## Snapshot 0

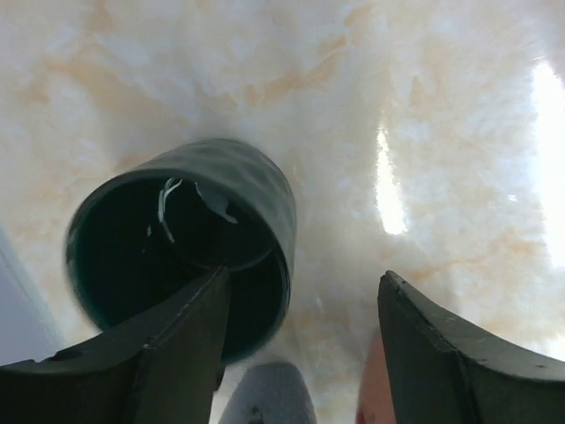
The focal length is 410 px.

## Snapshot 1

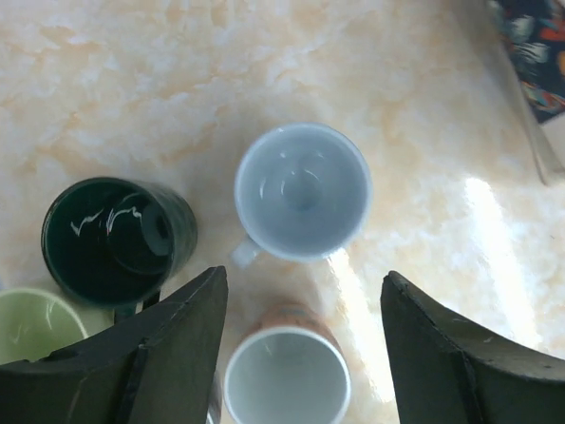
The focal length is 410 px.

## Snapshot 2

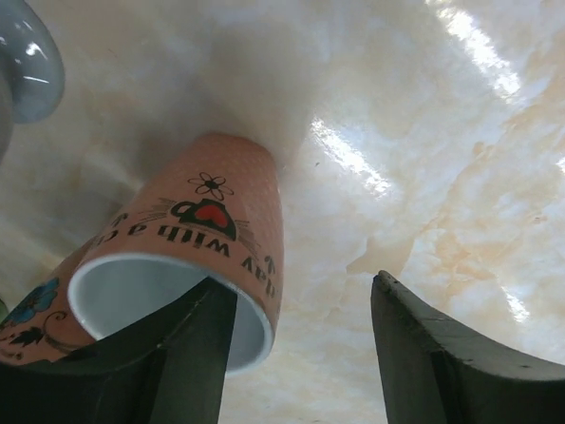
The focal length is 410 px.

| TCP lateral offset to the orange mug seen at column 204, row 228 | 29 mm to the left |
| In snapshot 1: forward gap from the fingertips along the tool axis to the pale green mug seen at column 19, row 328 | 60 mm |
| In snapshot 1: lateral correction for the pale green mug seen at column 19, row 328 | 214 mm to the left |
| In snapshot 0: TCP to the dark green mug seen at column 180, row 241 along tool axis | 67 mm |
